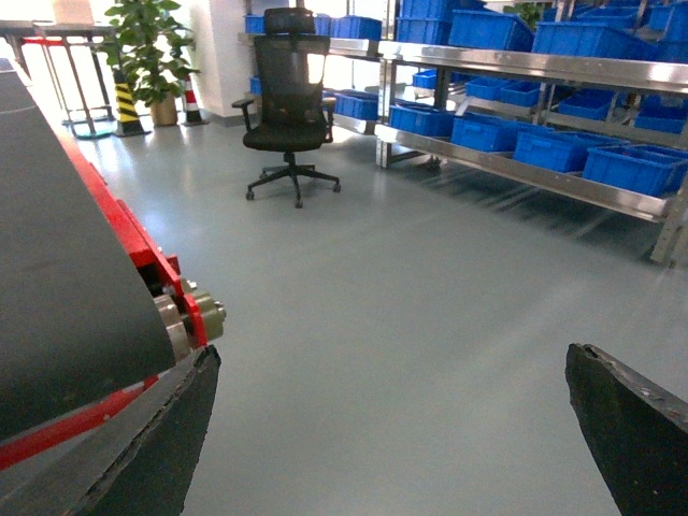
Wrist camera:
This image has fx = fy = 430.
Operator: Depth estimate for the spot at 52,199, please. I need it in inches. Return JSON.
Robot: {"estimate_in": 24.1}
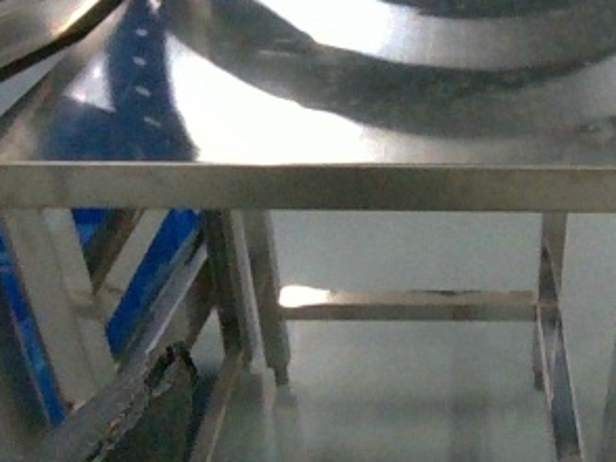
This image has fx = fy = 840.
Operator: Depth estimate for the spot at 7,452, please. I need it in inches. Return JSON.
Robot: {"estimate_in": 29.5}
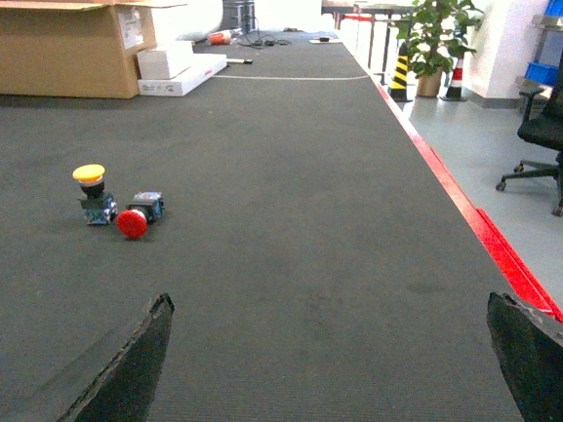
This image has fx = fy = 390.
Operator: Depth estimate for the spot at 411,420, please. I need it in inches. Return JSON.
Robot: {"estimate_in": 11.7}
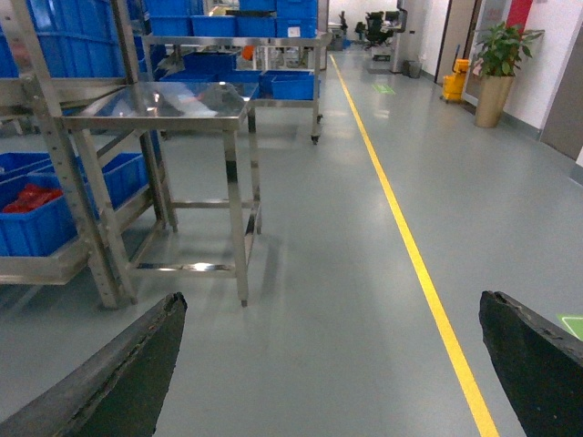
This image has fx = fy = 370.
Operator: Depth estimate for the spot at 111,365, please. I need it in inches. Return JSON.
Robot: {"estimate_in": 2.8}
